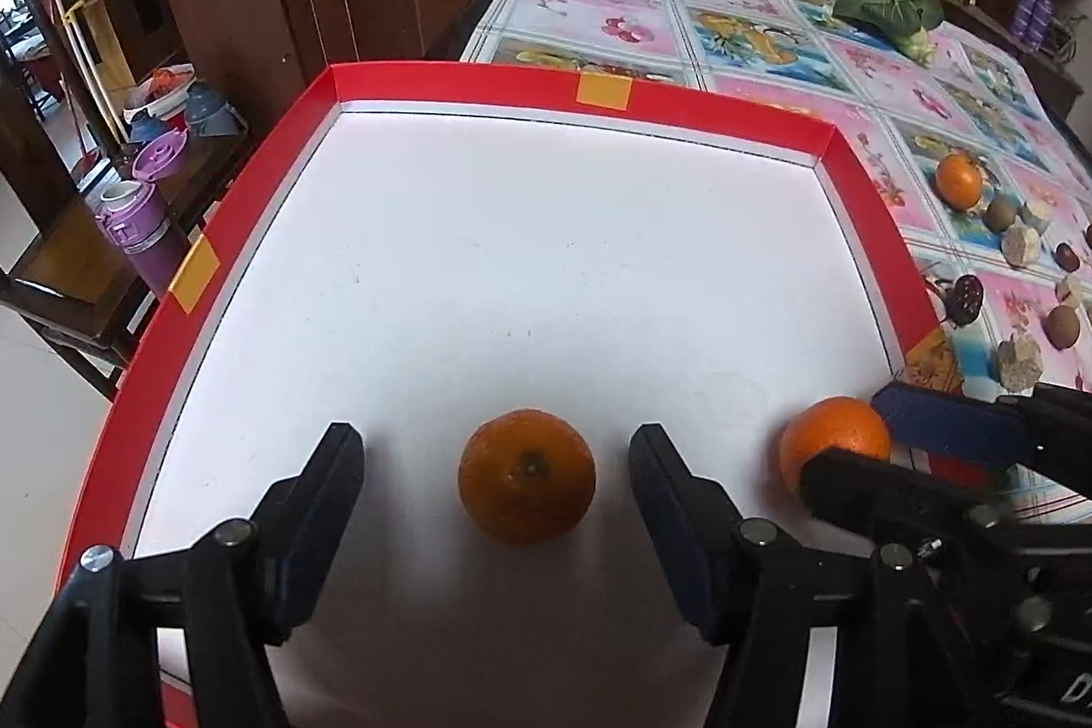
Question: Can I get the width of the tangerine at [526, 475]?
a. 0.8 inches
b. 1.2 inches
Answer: b

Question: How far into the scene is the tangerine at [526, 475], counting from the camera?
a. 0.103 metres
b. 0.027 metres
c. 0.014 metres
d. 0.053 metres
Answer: a

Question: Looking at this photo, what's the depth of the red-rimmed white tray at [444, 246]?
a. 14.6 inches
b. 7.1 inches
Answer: b

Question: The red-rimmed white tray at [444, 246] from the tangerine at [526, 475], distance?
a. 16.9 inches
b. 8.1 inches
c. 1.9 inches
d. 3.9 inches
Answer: d

